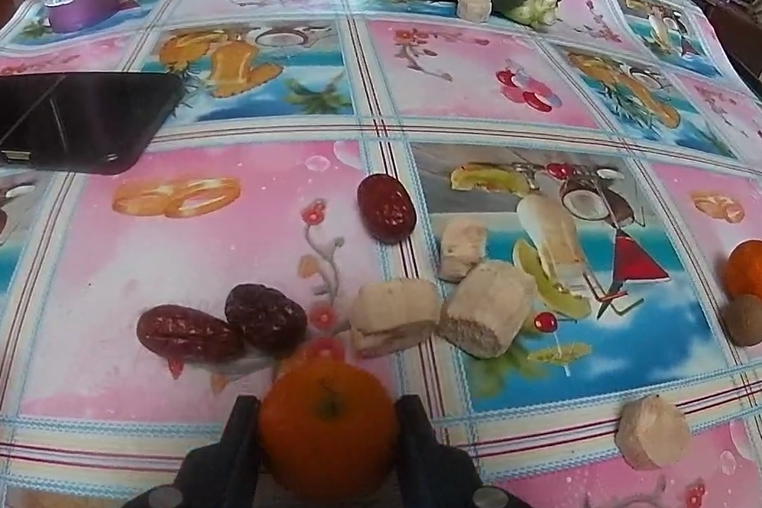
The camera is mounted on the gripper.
**Question:** Ignore everything else; how wide is the orange near (330, 428) in millimetres? Answer in a sentence.
**Answer:** To fit around the orange near (330, 428), the fingers should spread 31 mm.

**Question:** Depth of the orange near (330, 428) from the viewer in millimetres? Answer in a sentence.
**Answer:** The orange near (330, 428) has a depth from the camera of 97 mm.

